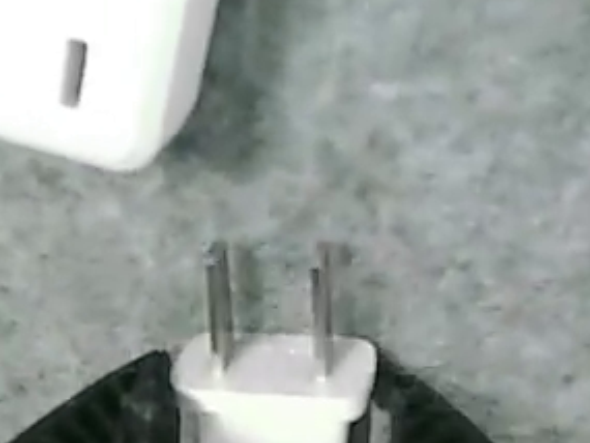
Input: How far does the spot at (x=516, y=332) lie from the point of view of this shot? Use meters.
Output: 0.126
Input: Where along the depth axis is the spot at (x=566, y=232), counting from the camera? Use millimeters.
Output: 121
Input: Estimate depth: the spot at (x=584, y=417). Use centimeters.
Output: 13.1
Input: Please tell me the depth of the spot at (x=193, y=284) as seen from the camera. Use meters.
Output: 0.127
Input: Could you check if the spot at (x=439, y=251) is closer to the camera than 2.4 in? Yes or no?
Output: no
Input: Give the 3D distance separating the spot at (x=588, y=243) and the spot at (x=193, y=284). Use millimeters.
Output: 51
